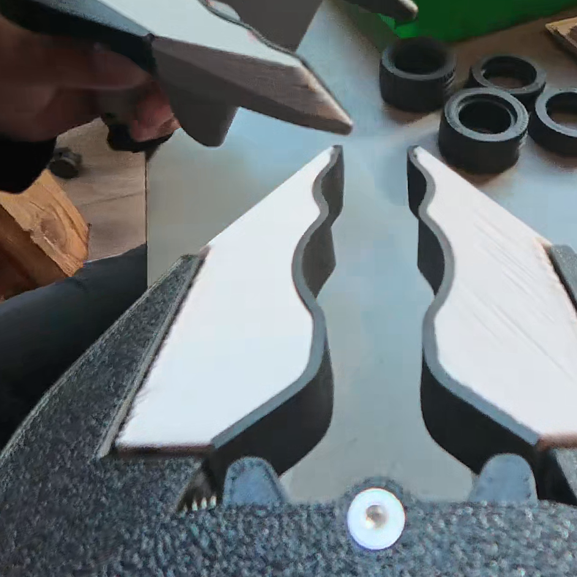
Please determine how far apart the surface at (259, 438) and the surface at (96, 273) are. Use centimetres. about 36.7 centimetres
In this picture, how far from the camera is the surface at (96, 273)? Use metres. about 0.410 metres
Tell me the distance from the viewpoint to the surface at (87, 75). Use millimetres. about 201 millimetres
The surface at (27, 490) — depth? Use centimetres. about 6.9 centimetres
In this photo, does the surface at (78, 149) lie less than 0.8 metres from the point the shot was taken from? no
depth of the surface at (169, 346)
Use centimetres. about 8.3 centimetres
